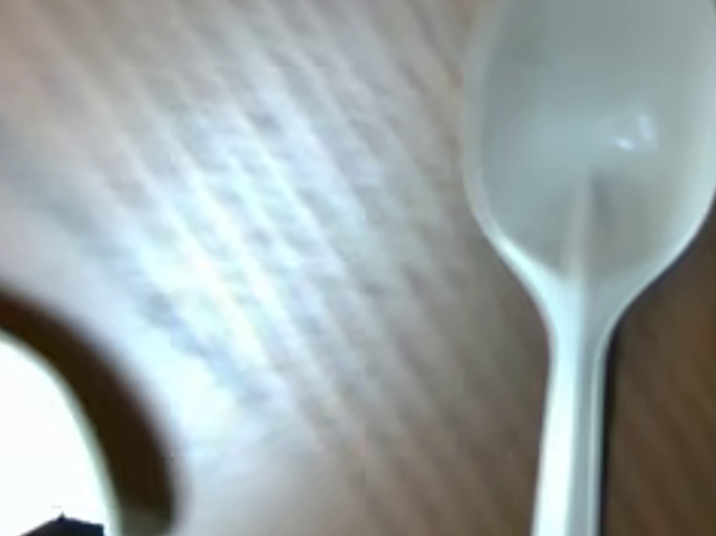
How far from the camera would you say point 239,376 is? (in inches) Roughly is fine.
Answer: Estimated at 7 in.
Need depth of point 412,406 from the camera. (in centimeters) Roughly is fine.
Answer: Its depth is about 17 cm.
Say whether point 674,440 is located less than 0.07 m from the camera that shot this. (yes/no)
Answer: No
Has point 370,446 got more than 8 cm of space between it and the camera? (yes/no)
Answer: Yes
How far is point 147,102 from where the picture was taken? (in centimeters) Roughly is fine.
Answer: Around 16 cm.
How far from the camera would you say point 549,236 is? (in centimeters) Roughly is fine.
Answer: About 15 cm.
